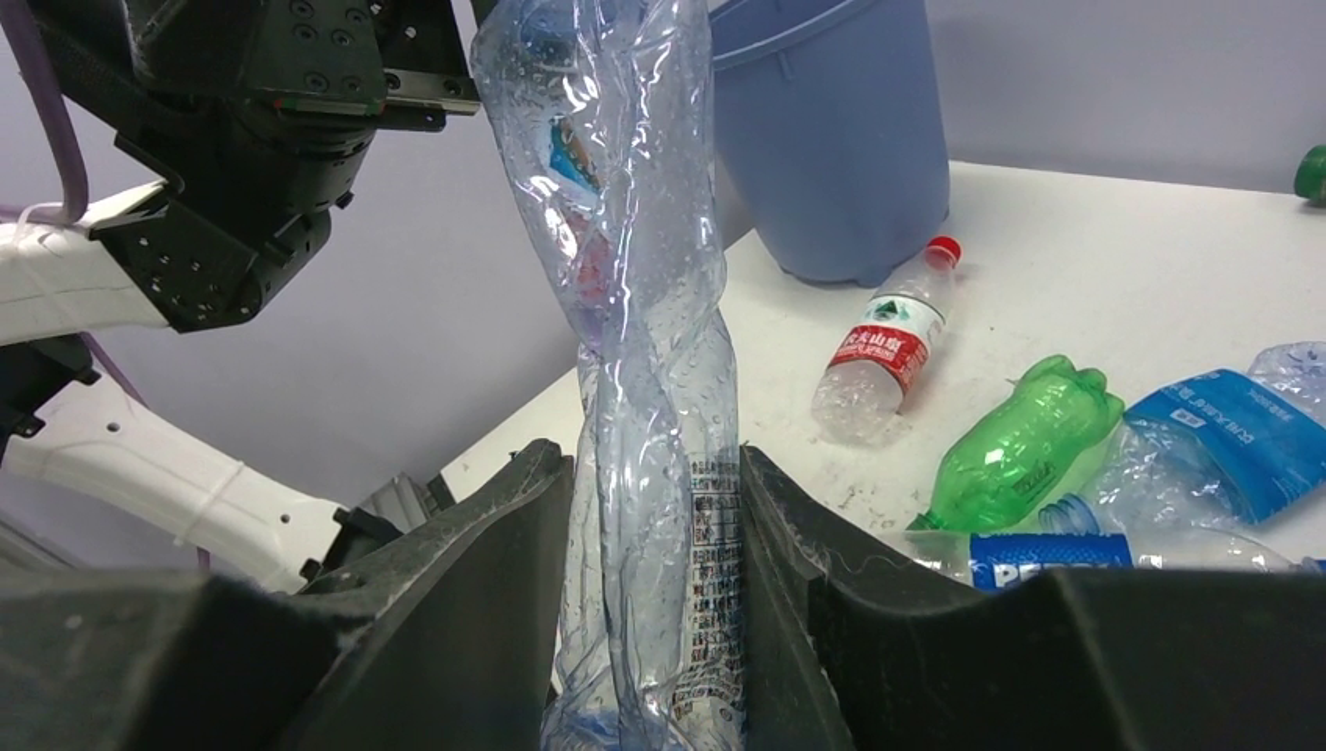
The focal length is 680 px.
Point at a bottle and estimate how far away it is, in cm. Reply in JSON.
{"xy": [881, 355], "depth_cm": 54.5}
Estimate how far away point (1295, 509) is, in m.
0.378
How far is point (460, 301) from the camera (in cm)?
79.0
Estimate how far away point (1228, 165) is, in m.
0.588
